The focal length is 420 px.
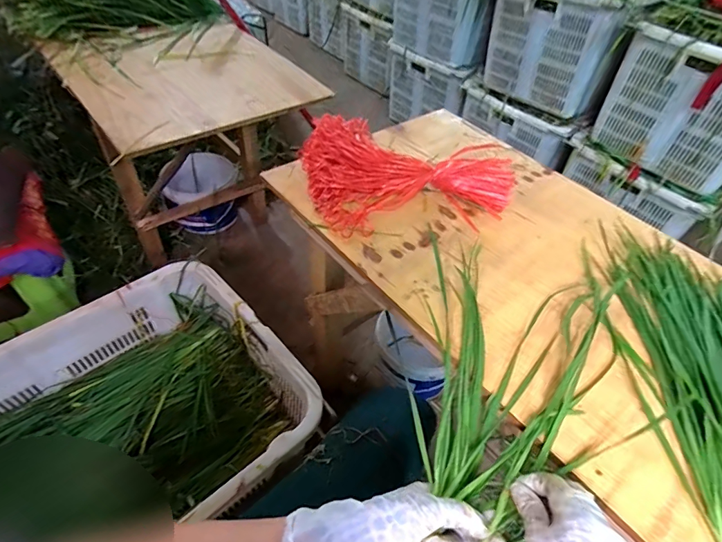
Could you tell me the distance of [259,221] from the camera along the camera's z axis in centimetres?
158.2

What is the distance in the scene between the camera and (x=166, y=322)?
93.2 centimetres

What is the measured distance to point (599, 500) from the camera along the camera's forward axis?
394mm

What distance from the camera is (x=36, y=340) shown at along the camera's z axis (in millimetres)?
753

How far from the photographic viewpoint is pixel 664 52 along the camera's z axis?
1.192 m

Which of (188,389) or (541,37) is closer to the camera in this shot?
(188,389)

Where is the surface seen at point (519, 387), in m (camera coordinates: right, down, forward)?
(0.179, 0.132, 0.467)

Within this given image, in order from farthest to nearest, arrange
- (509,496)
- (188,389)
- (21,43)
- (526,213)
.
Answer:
1. (21,43)
2. (188,389)
3. (526,213)
4. (509,496)

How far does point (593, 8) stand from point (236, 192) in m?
1.262

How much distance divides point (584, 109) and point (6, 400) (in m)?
1.839

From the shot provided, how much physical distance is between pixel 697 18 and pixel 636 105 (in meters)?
0.244

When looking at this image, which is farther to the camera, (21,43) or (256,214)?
(256,214)

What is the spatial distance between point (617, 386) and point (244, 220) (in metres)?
1.325

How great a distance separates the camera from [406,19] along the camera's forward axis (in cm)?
195.1

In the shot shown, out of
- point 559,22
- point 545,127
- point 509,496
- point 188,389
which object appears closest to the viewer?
point 509,496

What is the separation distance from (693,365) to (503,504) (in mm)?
297

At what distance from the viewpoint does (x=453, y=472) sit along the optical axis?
39.8 centimetres

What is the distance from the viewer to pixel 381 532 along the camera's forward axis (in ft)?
1.128

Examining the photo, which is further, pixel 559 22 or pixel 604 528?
pixel 559 22

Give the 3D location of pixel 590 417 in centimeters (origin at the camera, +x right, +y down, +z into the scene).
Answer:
(24.7, 15.7, 44.5)

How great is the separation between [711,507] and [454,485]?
24.1 cm

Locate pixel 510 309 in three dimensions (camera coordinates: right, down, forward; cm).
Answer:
(19.5, 5.0, 54.2)

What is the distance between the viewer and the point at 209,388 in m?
0.858
